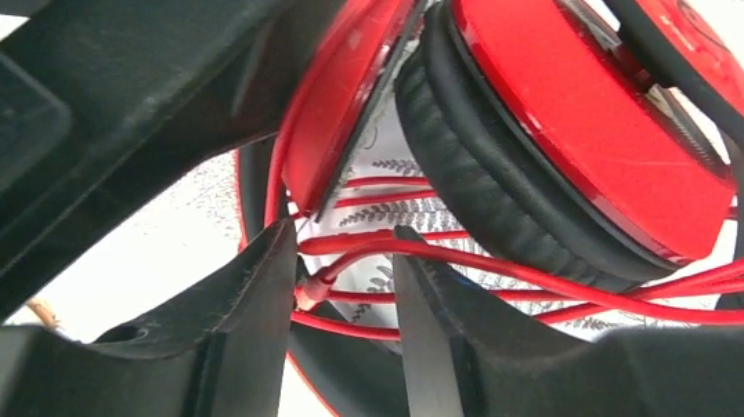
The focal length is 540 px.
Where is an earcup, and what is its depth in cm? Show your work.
Pixel: (519, 213)
Edge pixels: (408, 61), (602, 287)
Size in pixels = sqrt((602 - 408)^2 + (287 - 61)^2) = 298 px
Real size ≈ 6.7 cm
Depth = focal length * real size / size in pixels = 540 * 6.7 / 298 = 12.1 cm
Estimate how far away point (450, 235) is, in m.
0.20
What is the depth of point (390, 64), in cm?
13.6
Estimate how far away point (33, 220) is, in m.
0.05
